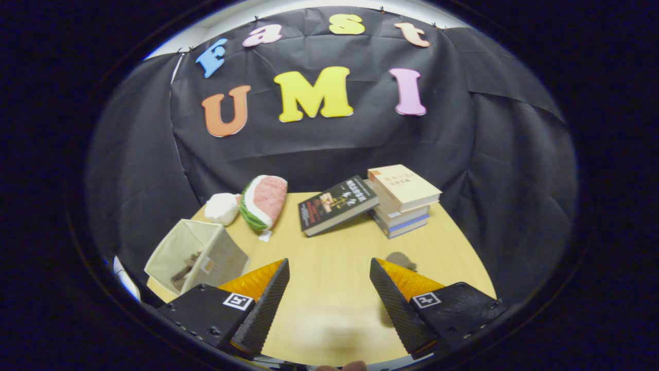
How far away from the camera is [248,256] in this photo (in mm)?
425

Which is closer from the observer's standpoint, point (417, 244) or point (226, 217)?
point (417, 244)

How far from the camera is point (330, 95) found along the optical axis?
0.657 m

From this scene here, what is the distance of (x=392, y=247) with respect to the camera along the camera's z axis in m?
0.435

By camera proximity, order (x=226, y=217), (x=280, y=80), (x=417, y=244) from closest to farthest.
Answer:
1. (x=417, y=244)
2. (x=226, y=217)
3. (x=280, y=80)

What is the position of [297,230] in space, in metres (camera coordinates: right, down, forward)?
(-0.126, 0.167, 0.550)

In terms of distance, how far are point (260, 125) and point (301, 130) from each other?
21.7 cm

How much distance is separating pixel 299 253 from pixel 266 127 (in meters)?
0.673

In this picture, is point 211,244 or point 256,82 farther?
point 256,82

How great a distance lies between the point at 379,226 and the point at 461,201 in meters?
0.738

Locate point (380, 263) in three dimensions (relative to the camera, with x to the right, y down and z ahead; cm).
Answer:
(4.0, 7.5, 12.7)

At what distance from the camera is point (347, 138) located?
29.84 inches

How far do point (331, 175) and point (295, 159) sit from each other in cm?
20.8

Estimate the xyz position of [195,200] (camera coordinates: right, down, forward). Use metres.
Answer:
(-0.978, 0.103, 0.859)

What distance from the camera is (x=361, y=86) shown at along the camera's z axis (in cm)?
63.3

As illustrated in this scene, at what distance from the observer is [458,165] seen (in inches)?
31.70

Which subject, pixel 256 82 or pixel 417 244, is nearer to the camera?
pixel 417 244

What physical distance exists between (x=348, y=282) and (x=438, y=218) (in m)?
0.419

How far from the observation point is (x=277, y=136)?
2.454ft

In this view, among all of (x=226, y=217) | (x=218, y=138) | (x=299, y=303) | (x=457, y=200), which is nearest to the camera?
(x=299, y=303)

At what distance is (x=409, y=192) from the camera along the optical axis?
487 mm

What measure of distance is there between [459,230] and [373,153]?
1.859 feet

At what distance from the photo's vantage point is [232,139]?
2.438 feet
